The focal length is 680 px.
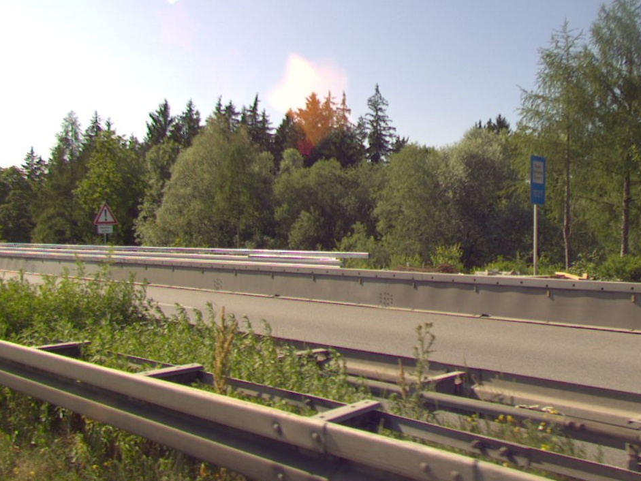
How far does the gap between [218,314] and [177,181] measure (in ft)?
171

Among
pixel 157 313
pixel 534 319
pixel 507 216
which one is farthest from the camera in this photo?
pixel 507 216

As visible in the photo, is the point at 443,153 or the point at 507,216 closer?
the point at 507,216

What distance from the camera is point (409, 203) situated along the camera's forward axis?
40.7 metres

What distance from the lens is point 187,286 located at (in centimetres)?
1953

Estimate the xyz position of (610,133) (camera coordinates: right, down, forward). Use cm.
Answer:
(967, -348, 2184)

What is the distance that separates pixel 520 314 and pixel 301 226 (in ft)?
124

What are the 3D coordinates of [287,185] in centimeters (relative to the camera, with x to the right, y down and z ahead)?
(-244, -414, 5320)

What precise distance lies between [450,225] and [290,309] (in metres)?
27.4

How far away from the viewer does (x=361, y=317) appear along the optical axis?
12.7 metres

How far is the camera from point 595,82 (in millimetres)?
21841

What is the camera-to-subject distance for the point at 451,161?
4089 centimetres

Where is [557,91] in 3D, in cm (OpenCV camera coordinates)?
(754, -458, 2088)

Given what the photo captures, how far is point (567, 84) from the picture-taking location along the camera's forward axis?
2043cm

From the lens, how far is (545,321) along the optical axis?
11402mm

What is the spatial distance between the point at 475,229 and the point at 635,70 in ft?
62.0

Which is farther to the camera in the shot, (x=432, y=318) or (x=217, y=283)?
(x=217, y=283)

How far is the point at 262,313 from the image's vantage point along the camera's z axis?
45.5ft

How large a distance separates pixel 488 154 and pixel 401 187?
5.52m

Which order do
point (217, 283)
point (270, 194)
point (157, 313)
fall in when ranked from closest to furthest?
point (157, 313) → point (217, 283) → point (270, 194)

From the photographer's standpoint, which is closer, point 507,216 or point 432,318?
point 432,318

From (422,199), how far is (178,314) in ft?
107

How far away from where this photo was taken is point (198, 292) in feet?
61.3
